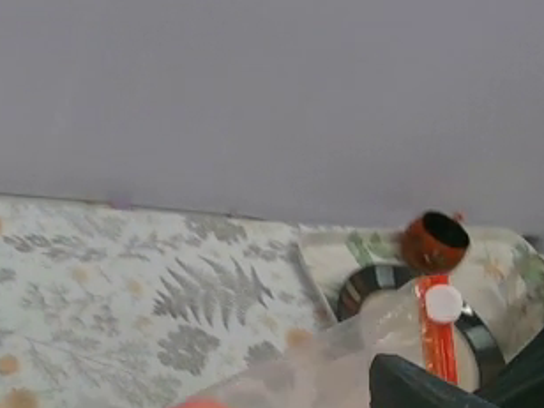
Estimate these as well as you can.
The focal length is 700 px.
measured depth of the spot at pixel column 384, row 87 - 80.8cm
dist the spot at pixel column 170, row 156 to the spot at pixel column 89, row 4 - 20.5cm
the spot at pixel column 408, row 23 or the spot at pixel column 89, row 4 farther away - the spot at pixel column 408, row 23
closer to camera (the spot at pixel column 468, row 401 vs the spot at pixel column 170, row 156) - the spot at pixel column 468, row 401
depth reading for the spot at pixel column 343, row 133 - 83.6cm
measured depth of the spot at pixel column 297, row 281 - 82.1cm
